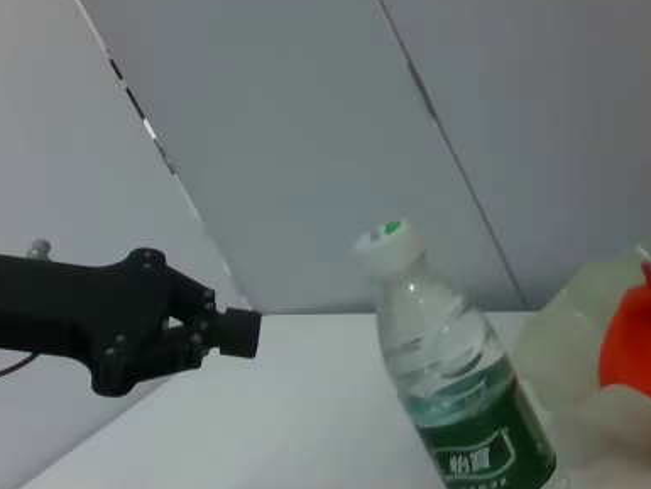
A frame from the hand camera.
direct distance the bottle @ 475,423–the point at 503,170	313mm.
camera-to-bottle @ 475,423 distance	504mm.
the point at 394,347 depth (from camera)	510mm.
the point at 435,24 depth value	741mm.
